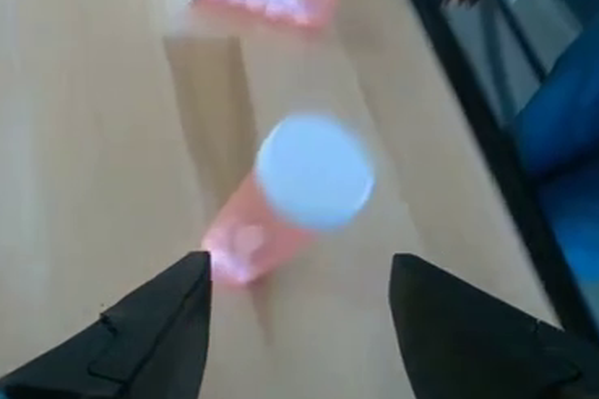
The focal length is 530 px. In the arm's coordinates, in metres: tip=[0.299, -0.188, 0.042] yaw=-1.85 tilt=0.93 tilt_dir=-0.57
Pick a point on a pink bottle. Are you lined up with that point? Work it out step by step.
Pink bottle: at (304, 190)
Spot straight below the gripper: (218, 350)
Gap right in the image ~ -0.002 m
Gap up in the image ~ 0.020 m
Image right, in the arm's axes = (cos(yaw), sin(yaw)) = (cos(-1.85), sin(-1.85)) = (-0.276, -0.961)
Image up, in the arm's axes = (-sin(yaw), cos(yaw)) = (0.961, -0.276)
Move = gap right * image right + gap up * image up = -0.002 * (-0.276, -0.961) + 0.020 * (0.961, -0.276) = (0.020, -0.004) m
Target = tip + move = (0.299, -0.188) + (0.020, -0.004) = (0.319, -0.192) m
Distance to move = sqrt(0.020**2 + (-0.004)**2) = 0.02040 m
Lined up (within 0.02 m)? 0.02040 >= 0.02, so no
